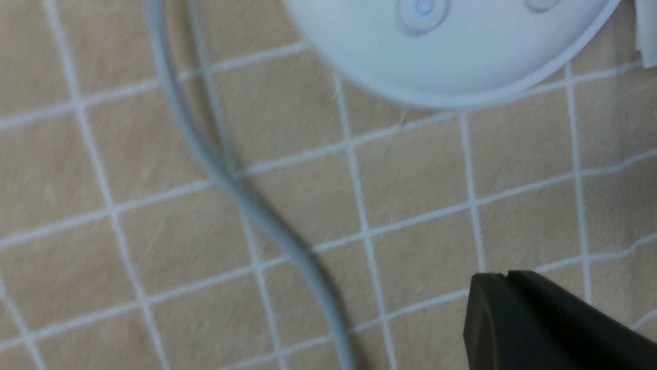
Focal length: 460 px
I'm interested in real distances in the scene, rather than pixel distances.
- distance between the point at (612, 219) and the point at (243, 70): 195mm.
- distance from the point at (445, 267) to the point at (197, 266): 117mm.
- the point at (367, 230) → the point at (363, 355) length: 67mm.
